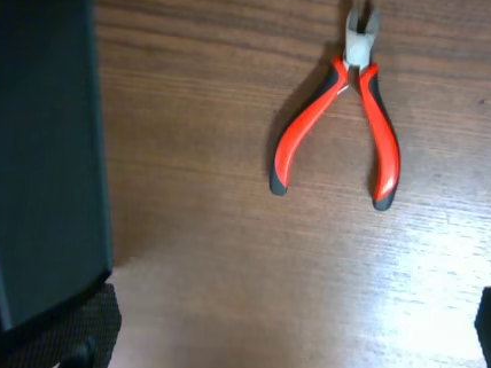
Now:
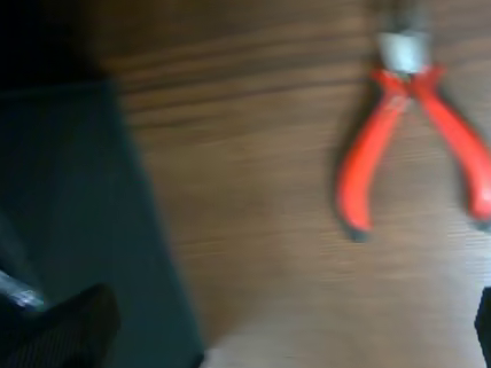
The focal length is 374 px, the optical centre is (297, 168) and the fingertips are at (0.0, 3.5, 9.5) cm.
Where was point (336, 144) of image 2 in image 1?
[281, 107]
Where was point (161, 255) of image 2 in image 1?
[93, 166]
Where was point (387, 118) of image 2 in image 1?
[330, 98]
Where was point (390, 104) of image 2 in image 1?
[336, 87]
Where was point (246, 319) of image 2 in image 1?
[156, 245]
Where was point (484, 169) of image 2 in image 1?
[393, 162]
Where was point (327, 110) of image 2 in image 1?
[284, 78]
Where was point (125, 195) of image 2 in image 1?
[75, 100]
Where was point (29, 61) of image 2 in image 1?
out of view
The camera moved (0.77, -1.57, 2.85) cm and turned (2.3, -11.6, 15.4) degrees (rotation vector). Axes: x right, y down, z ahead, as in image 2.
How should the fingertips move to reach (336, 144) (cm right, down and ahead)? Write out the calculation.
Same point in image 1: (281, 107)
Lens distortion: small
With the camera's turn undone = (281, 107) rotated by (-2.3, 11.6, -15.4) degrees = (342, 118)
Parallax in y = 118 - 144 = -26 px
Pixels from centre = 118 - 168 = -50 px
Depth = (focal length × move down - pixels from centre × move ahead) / parallax = (374 × (-1.57) - (-50) × 2.85) / (-26) = (-587.18 - (-142.5)) / (-26) = -444.68 / (-26) = 17.1 cm
Right of the camera = (x - centre x) × depth / focal length = (336 - 297) × 17.1 / 374 = 1.8 cm
Down from the camera = (y - centre y) × depth / focal length = (144 - 168) × 17.1 / 374 = -1.1 cm
Offset = (right, down, depth) - fingertips = (1.8, -1.1, 17.1) - (0.0, 3.5, 9.5) = (1.8, -4.6, 7.6) cm
Is that point where the fingertips would close? no
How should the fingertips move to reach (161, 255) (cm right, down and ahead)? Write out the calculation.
Same point in image 1: (93, 166)
Lens distortion: small
With the camera's turn undone = (93, 166) rotated by (-2.3, 11.6, -15.4) degrees = (189, 221)
Parallax in y = 221 - 255 = -34 px
Pixels from centre = 221 - 168 = 53 px
Depth = (focal length × move down - pixels from centre × move ahead) / parallax = (374 × (-1.57) - 53 × 2.85) / (-34) = (-587.18 - 151.05) / (-34) = -738.23 / (-34) = 21.7 cm
Right of the camera = (x - centre x) × depth / focal length = (161 - 297) × 21.7 / 374 = -7.9 cm
Down from the camera = (y - centre y) × depth / focal length = (255 - 168) × 21.7 / 374 = 5.0 cm
Offset = (right, down, depth) - fingertips = (-7.9, 5.0, 21.7) - (0.0, 3.5, 9.5) = (-7.9, 1.5, 12.2) cm
Is that point where the fingertips would close? no
